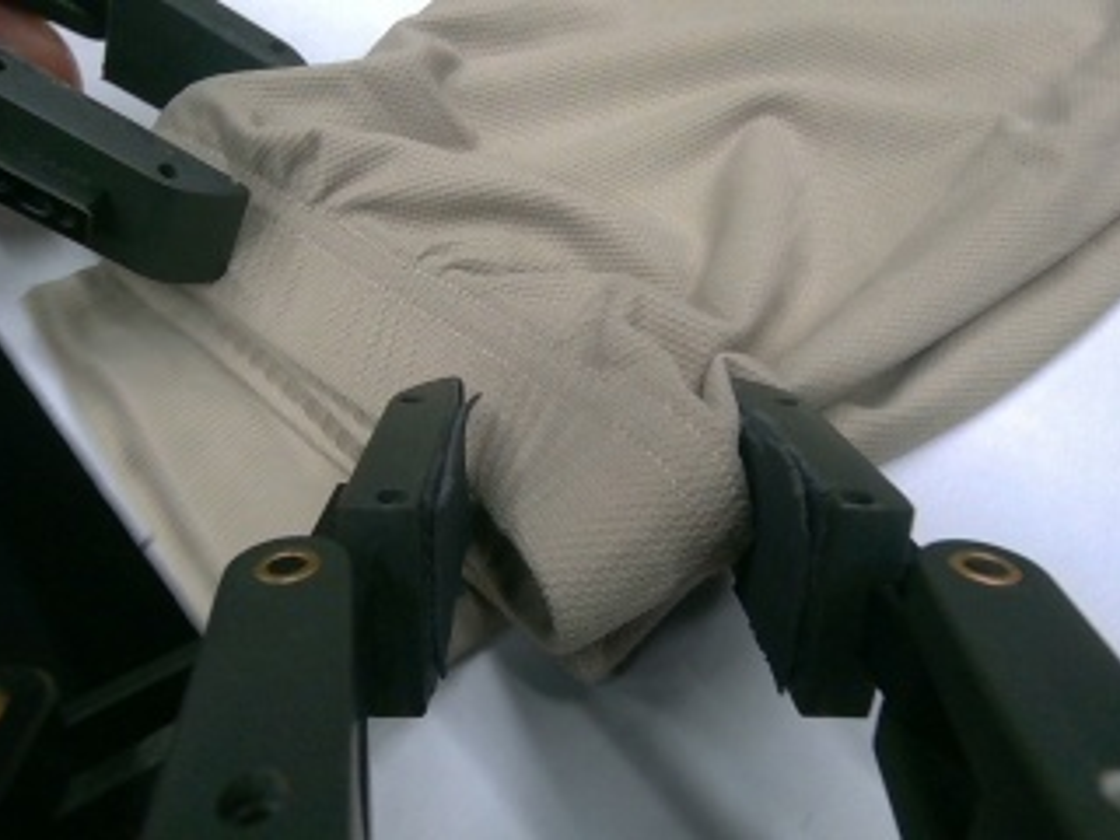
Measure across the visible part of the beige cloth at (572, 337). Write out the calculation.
Real span ≈ 17.2 cm
Edges: (50, 337), (1069, 337)
Apparent span = 1069 − 50 = 1019 px
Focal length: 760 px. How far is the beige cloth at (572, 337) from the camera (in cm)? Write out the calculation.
Depth = focal length × real span ÷ apparent span = 760 × 17.2 ÷ 1019 = 12.8 cm
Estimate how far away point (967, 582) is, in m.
0.065
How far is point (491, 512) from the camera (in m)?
0.091
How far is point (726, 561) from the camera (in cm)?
8.8
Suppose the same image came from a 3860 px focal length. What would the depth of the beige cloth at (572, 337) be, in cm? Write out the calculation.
Depth = focal length × real span ÷ apparent span = 3860 × 17.2 ÷ 1019 = 65.2 cm
